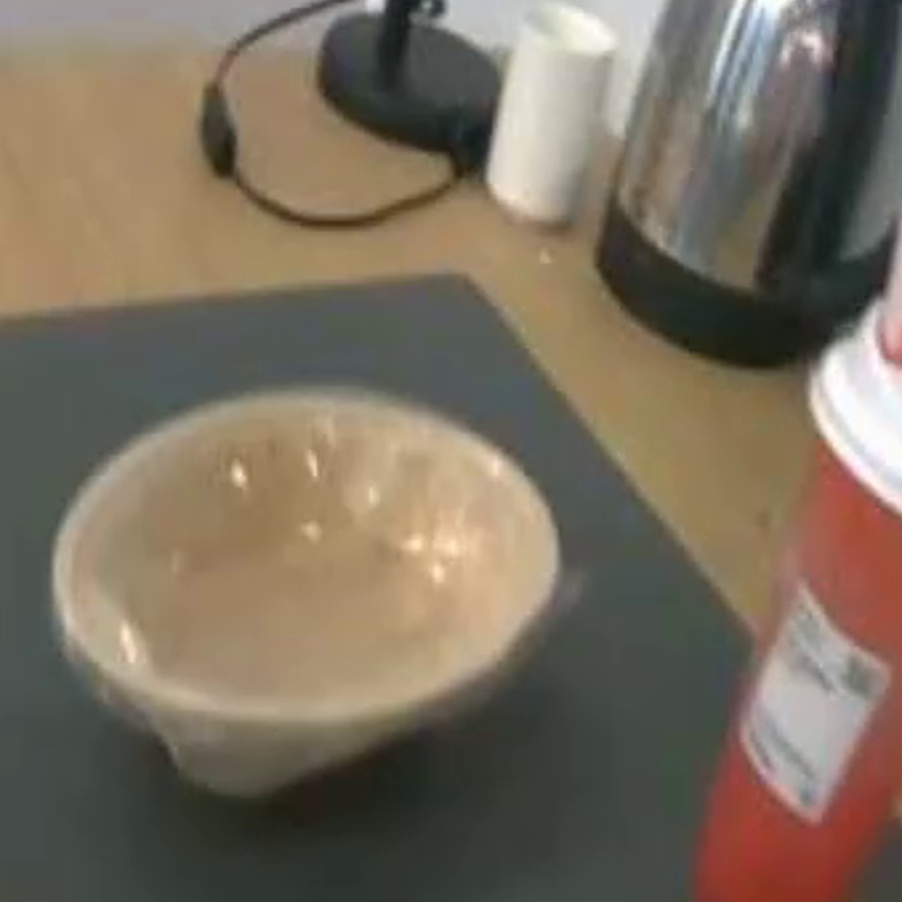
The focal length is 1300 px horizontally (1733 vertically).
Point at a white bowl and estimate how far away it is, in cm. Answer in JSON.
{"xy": [299, 576], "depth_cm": 55.4}
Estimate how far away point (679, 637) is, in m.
0.64
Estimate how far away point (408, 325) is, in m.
0.76
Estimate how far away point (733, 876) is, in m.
0.50
